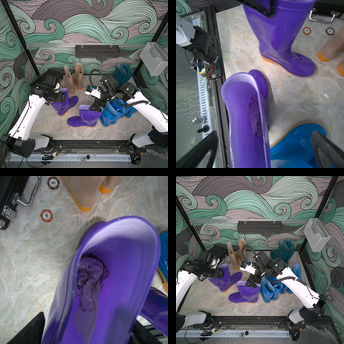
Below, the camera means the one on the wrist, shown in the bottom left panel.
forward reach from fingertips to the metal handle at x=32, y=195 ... 30.6 centimeters
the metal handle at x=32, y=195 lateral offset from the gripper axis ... Left: 16.7 centimeters
